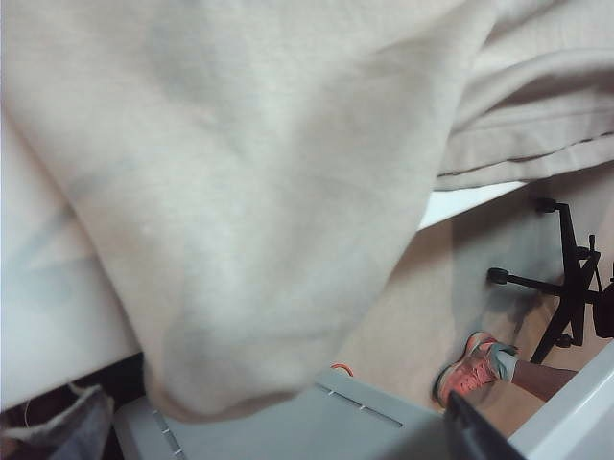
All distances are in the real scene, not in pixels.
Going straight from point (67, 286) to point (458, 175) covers 17.2 cm.
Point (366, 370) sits 123.5 cm from the camera.
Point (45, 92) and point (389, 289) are 119.2 cm apart.
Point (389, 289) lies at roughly 125.2 cm from the camera.
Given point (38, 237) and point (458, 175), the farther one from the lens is point (458, 175).
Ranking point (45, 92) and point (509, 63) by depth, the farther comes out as point (509, 63).
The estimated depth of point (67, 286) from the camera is 12.2 cm.
